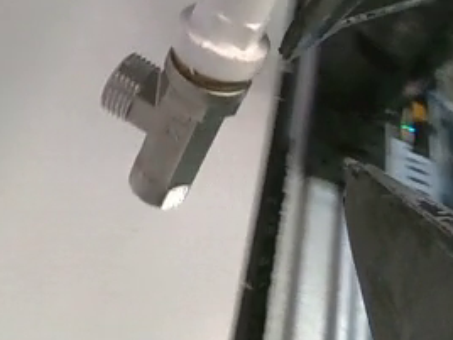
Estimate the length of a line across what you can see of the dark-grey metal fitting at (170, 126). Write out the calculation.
Physical size ≈ 3.8 cm
Edges: (105, 88), (208, 149)
Apparent size = √((208 − 105)² + (149 − 88)²) = 120 px
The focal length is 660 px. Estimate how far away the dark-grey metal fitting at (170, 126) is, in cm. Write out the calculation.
Distance = focal length × physical size ÷ apparent size = 660 × 3.8 ÷ 120 = 20.9 cm
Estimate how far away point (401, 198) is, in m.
0.119
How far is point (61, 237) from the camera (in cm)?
43.3
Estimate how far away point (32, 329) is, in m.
0.391
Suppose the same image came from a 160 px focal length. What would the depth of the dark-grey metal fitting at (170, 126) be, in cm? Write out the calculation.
Distance = focal length × physical size ÷ apparent size = 160 × 3.8 ÷ 120 = 5.1 cm
